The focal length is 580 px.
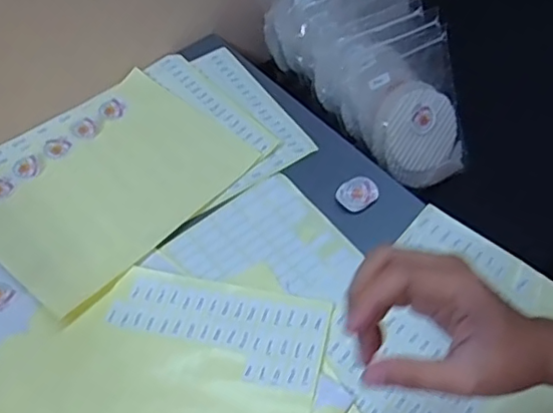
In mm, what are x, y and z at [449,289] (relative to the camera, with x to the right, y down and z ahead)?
(85, 41, 278)

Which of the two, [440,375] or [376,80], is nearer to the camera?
[440,375]

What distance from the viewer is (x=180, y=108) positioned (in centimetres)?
55.9

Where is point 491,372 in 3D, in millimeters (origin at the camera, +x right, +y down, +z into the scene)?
(108, 83, 280)

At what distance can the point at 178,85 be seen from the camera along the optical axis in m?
0.574

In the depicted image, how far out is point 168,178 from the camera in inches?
20.50

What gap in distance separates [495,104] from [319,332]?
1185 mm

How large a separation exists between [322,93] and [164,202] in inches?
8.21

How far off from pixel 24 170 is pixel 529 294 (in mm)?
430

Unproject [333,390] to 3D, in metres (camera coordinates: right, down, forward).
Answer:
(0.039, 0.125, 0.388)

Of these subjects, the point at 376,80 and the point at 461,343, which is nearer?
the point at 461,343

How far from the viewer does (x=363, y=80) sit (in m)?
0.541

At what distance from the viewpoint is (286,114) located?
0.545 meters

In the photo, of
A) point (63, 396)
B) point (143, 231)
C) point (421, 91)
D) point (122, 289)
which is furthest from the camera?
point (421, 91)

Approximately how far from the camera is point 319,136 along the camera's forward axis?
529 millimetres

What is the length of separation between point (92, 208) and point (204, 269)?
0.118 metres

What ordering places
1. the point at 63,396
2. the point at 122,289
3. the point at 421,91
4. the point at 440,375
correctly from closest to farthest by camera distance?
the point at 440,375 → the point at 63,396 → the point at 122,289 → the point at 421,91

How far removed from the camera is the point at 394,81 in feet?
1.806

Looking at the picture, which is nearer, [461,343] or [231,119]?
[461,343]

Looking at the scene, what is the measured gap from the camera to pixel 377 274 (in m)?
0.281

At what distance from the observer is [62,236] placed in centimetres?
48.4

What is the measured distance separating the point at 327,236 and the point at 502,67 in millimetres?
1021

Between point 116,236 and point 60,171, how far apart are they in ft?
0.280
